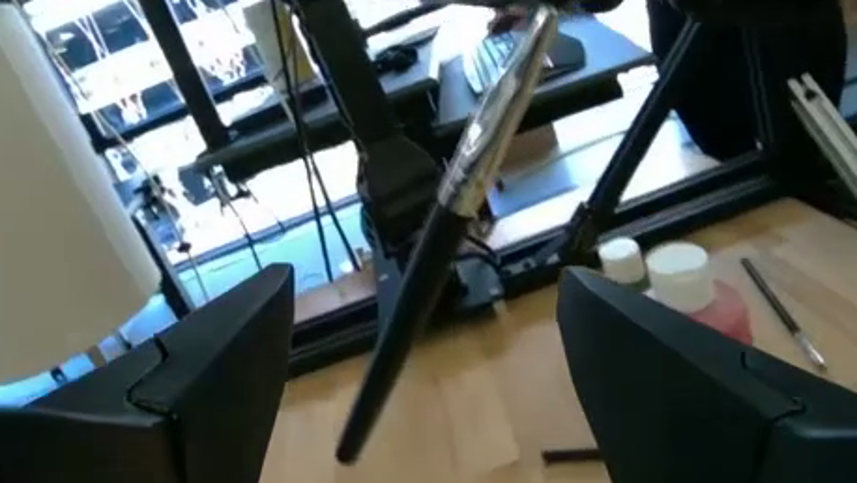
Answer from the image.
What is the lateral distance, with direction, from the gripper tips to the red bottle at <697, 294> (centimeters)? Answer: right by 14.2 cm
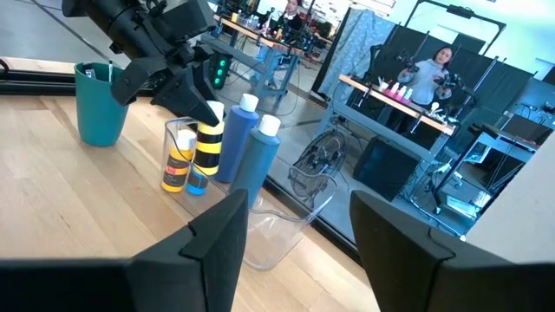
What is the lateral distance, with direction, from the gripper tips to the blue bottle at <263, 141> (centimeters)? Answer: left by 2.9 cm
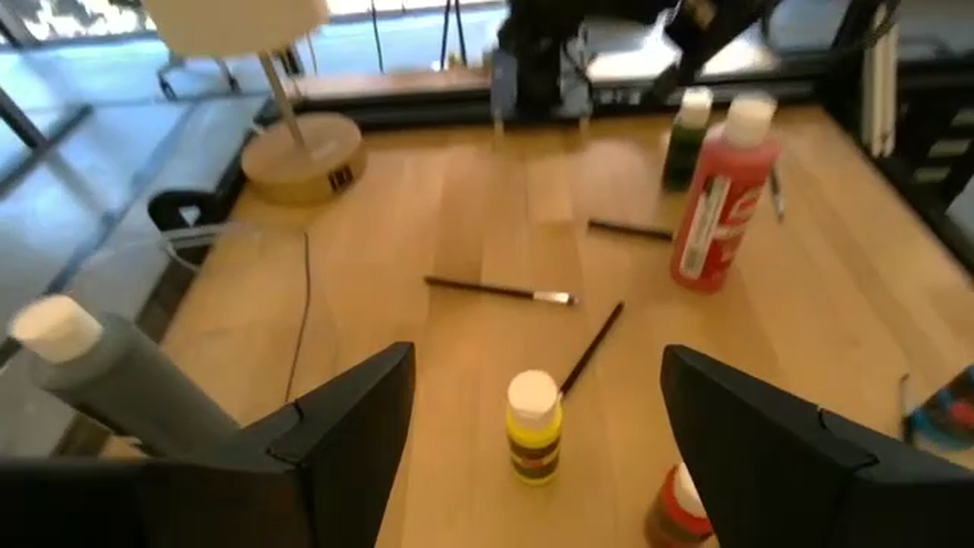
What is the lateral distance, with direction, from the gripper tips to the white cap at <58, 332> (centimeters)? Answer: left by 22.3 cm
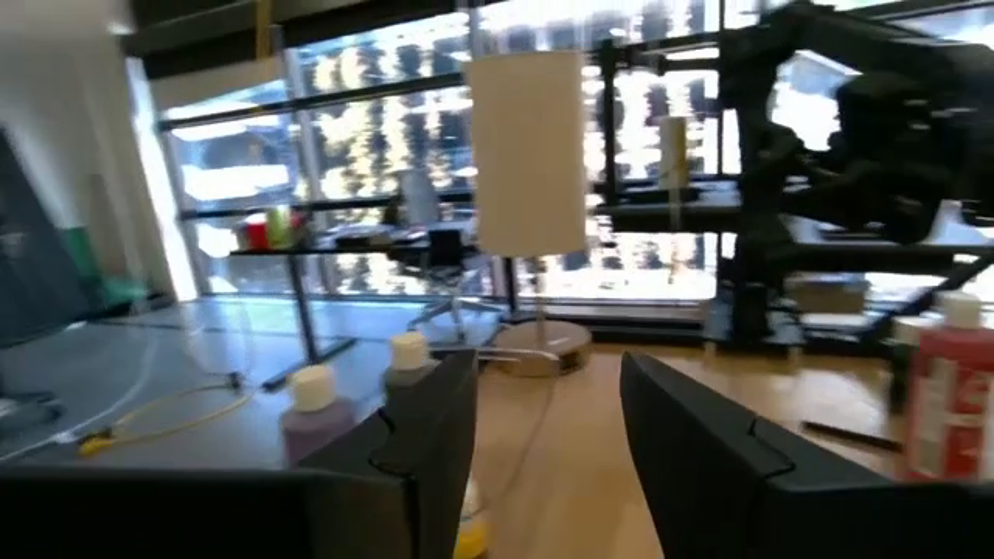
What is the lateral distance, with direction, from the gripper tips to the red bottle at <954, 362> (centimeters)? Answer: right by 33.0 cm
